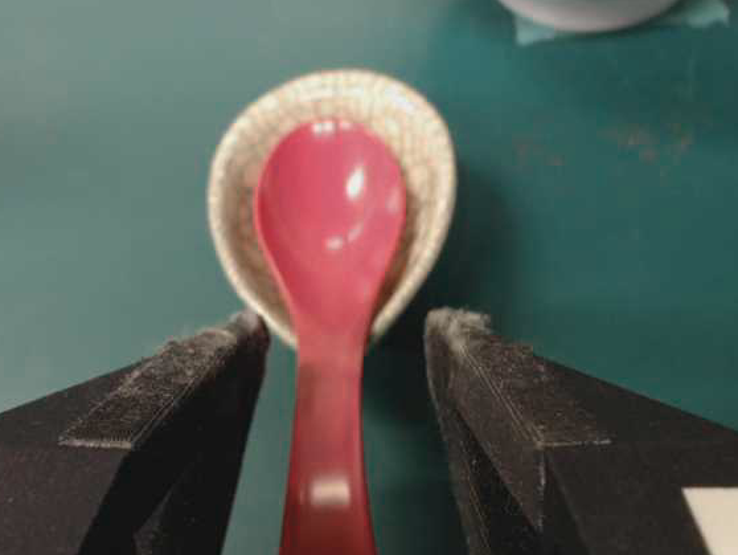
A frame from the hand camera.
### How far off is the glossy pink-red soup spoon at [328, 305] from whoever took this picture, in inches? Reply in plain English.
The camera is separated from the glossy pink-red soup spoon at [328, 305] by 7.8 in.

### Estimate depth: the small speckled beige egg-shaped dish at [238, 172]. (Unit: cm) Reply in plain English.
In camera coordinates, the small speckled beige egg-shaped dish at [238, 172] has a depth of 23.0 cm.

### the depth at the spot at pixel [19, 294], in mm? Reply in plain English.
Looking through the camera, the spot at pixel [19, 294] is about 244 mm away.

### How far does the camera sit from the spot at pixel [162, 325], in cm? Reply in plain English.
The spot at pixel [162, 325] is at a depth of 23.2 cm.

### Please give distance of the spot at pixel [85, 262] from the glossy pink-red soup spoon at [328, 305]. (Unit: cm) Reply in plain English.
The glossy pink-red soup spoon at [328, 305] lies at a distance from the spot at pixel [85, 262] of about 9.0 cm.

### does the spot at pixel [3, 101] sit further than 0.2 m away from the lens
yes

